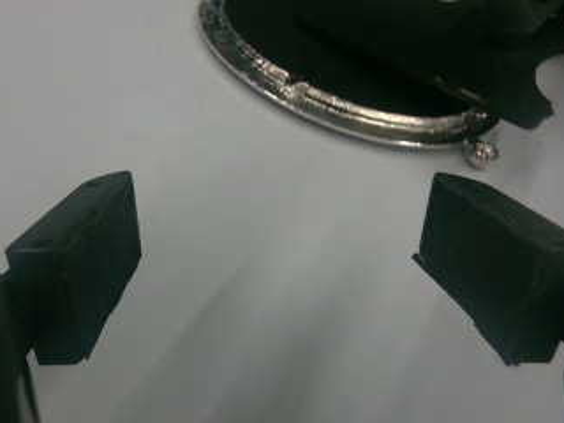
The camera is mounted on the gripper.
(1) How far does the camera sit from pixel 53,141?
Solution: Roughly 155 millimeters.
(2) Out of pixel 478,258 and pixel 233,118, which is closer in?
Solution: Pixel 478,258 is closer.
(3) Depth of pixel 134,281 from the viewer?
Solution: Depth: 128 millimeters.
(4) Using depth, how far is pixel 113,126 from pixel 115,365?
Solution: My estimate is 103 millimeters.
(5) How far from pixel 53,141 is pixel 270,177?
Solution: They're about 94 millimeters apart.
